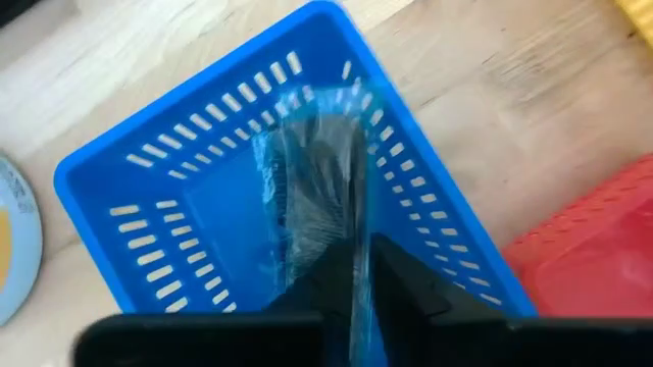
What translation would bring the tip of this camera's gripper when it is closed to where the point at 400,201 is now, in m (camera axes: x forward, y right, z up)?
(0.036, 0.021, 0.013)

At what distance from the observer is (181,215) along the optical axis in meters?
0.154

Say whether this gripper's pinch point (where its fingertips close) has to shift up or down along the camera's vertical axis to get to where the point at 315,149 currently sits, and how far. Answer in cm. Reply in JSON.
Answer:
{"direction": "up", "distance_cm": 3.2}

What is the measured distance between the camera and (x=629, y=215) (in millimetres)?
149

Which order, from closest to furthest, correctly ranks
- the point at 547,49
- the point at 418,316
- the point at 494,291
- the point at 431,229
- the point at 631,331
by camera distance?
1. the point at 631,331
2. the point at 418,316
3. the point at 494,291
4. the point at 431,229
5. the point at 547,49

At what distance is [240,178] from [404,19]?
11.1cm

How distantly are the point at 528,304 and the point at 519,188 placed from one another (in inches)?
2.84

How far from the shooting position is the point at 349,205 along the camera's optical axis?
0.109 metres

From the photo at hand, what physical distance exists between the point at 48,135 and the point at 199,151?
3.72 inches

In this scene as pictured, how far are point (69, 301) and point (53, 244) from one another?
1.20 inches

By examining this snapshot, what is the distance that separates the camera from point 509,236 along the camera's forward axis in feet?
0.509

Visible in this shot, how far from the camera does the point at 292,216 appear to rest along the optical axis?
4.60 inches

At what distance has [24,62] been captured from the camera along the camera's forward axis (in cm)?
17.4

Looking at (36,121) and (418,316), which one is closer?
(418,316)

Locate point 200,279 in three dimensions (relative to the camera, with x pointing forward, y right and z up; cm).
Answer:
(14.3, -5.6, -4.1)

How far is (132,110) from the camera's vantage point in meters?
0.168

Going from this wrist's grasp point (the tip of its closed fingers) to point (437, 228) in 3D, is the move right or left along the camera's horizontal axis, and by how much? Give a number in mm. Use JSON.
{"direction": "right", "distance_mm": 30}

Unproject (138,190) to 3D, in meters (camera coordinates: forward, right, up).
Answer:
(0.137, -0.080, -0.001)

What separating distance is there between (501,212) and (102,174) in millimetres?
169

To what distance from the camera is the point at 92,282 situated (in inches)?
6.55

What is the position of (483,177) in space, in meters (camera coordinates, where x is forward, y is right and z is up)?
(0.157, 0.073, 0.004)

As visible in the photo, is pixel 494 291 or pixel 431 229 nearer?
pixel 494 291

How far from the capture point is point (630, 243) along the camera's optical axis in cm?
14.9

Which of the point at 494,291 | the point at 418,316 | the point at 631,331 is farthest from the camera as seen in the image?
the point at 494,291

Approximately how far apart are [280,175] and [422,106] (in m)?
0.082

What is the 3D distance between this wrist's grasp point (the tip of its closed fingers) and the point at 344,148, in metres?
0.032
